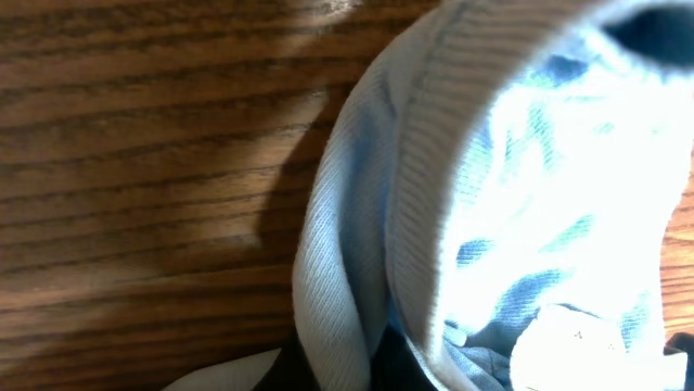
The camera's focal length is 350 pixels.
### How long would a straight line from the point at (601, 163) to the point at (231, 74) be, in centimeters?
9.6

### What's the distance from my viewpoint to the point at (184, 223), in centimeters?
7.5

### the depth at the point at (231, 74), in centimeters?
6.3

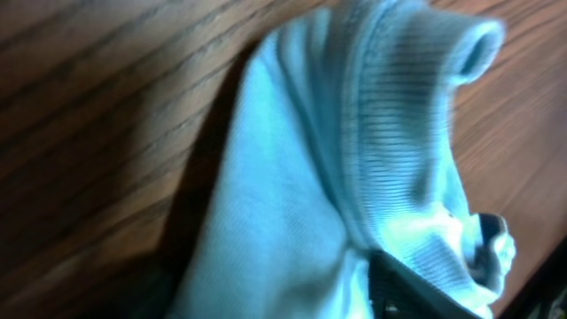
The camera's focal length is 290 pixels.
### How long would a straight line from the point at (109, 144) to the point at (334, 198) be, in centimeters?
6.7

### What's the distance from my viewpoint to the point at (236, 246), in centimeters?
8.3

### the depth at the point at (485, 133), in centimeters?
17.1

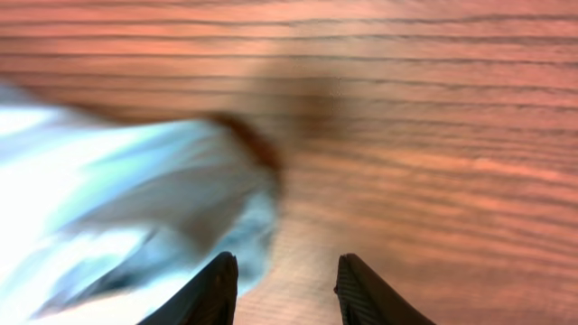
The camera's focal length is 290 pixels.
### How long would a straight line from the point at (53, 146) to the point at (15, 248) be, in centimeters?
6.3

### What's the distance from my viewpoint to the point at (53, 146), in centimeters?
14.4

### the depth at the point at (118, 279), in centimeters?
15.8

